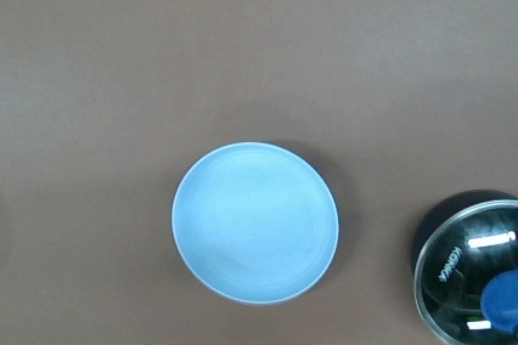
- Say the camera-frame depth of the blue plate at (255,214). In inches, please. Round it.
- 23 in
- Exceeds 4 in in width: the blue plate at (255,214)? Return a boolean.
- True
